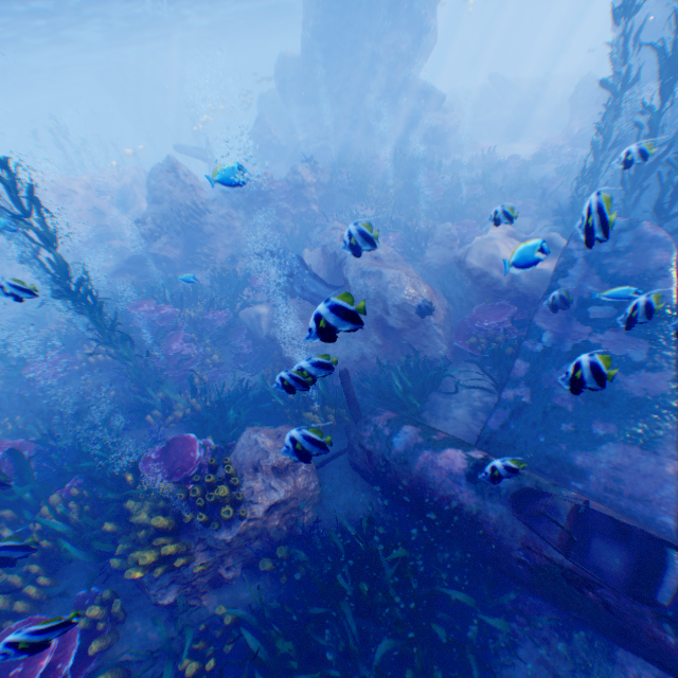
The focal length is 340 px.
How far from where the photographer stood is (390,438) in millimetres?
5832

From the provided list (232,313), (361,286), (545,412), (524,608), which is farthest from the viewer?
(232,313)

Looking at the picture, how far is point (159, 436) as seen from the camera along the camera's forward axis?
8.09 meters

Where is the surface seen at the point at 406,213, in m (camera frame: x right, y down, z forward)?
(3.09, -5.77, 15.59)

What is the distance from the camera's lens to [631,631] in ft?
11.2

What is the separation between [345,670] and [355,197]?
1627 cm

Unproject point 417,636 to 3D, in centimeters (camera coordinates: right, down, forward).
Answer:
(103, 390, 445)

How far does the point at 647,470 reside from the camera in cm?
494

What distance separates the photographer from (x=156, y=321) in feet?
35.9

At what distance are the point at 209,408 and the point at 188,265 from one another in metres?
8.53

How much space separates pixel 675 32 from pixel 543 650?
11660 mm

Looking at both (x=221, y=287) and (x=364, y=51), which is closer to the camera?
(x=221, y=287)

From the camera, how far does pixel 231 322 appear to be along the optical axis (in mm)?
12594

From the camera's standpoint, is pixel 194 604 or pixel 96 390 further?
pixel 96 390

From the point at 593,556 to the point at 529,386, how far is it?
3.03 meters

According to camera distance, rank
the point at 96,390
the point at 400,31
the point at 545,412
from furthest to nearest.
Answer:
the point at 400,31 > the point at 96,390 > the point at 545,412

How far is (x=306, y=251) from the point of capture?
44.6 feet

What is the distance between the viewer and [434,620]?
454cm

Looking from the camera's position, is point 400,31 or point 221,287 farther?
point 400,31

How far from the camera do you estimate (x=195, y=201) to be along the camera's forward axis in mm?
14258

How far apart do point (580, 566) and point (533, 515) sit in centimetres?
60

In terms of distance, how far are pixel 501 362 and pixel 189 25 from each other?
43.4m

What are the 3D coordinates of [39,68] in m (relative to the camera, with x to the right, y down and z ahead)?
(-31.51, -28.49, 35.69)
